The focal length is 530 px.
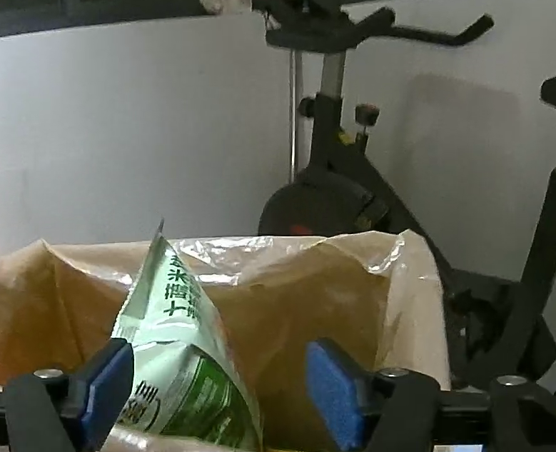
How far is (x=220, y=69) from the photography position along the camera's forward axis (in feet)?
4.559

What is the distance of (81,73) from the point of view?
1141 mm

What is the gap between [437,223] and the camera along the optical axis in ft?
4.360

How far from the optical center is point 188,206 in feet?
4.514

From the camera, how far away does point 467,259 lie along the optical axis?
1278mm

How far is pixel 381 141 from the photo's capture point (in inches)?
55.72

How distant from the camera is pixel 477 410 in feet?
0.280

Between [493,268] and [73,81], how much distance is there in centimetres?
108.4

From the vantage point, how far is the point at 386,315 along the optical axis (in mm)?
296

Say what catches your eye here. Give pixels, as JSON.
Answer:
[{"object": "green snack bag", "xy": [180, 359]}]

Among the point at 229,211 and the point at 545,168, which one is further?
the point at 229,211

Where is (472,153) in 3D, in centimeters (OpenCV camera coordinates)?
(46.1, -16.9, 119.6)

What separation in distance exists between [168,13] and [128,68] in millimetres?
238

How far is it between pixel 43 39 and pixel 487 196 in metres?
1.085

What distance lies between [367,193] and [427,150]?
278mm

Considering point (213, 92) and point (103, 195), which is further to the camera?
point (213, 92)

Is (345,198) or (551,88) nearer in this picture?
(551,88)

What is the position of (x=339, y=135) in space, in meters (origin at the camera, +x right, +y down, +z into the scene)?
(0.136, -0.197, 1.154)
